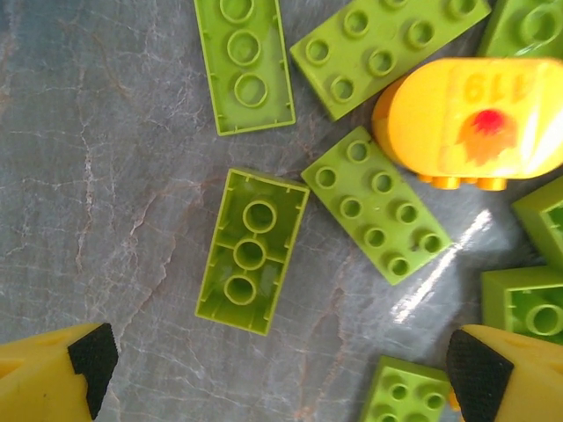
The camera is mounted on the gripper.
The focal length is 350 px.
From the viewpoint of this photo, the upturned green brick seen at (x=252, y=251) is 14.6 centimetres away.
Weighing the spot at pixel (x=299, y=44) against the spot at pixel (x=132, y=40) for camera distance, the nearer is the spot at pixel (x=299, y=44).
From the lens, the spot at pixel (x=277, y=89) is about 13.8 centimetres away.
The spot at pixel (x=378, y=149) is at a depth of 13.8 centimetres.
